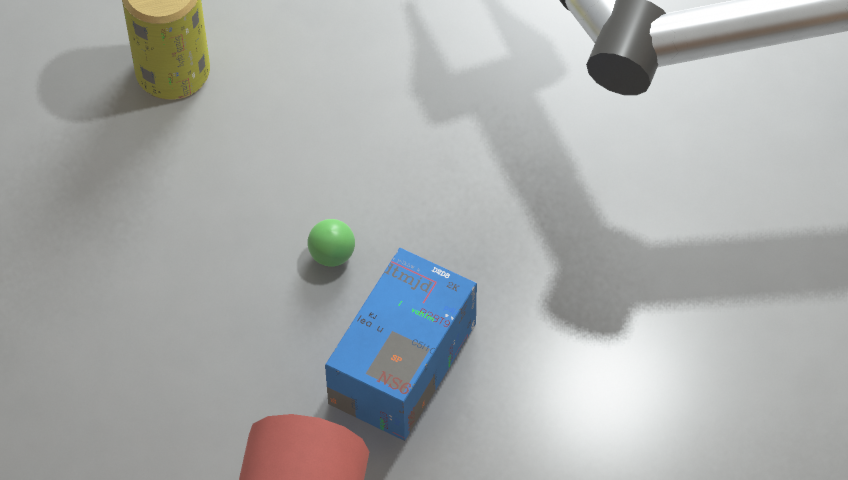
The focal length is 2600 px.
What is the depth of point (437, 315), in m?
2.079
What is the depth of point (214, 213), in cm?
221.1
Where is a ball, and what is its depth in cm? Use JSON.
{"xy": [331, 242], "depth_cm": 215.2}
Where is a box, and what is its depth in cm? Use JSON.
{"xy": [401, 343], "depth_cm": 206.6}
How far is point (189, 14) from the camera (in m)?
2.177
